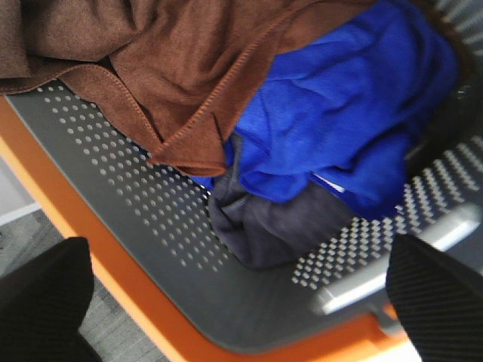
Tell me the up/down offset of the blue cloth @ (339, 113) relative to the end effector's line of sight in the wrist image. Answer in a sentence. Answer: From the hand camera's perspective, the blue cloth @ (339, 113) is offset from the gripper centerline by 0.4 in up.
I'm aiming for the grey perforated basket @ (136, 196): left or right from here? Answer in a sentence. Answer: In this image, the grey perforated basket @ (136, 196) sits on the gripper's left.
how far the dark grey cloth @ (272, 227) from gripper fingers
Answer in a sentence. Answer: The Euclidean distance from the gripper fingertips to the dark grey cloth @ (272, 227) is 7.9 in.
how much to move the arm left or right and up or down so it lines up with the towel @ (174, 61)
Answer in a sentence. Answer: The planar move that aligns the end effector with the towel @ (174, 61) is 2.0 in to the left and 1.7 in up.
